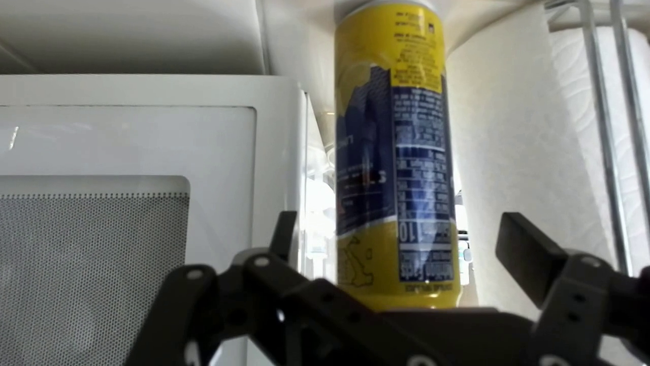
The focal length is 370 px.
From the viewpoint of this shot, is the spot at pixel (x=92, y=228) under 49 centimetres away?
Yes
the depth at the paper-towel roll seen at (x=518, y=137)?
17.8 centimetres
How far from the camera would you say the spot at pixel (x=477, y=150) is?
19.5 centimetres
Which of the spot at pixel (x=358, y=83) and the spot at pixel (x=300, y=163) is at the greater distance from the camera?
The spot at pixel (x=300, y=163)
Let me know the depth of the spot at pixel (x=106, y=109).
20.9 centimetres
Length of the straight line joining the spot at pixel (x=300, y=163) and the paper-towel roll seen at (x=518, y=137)?
11.2 centimetres
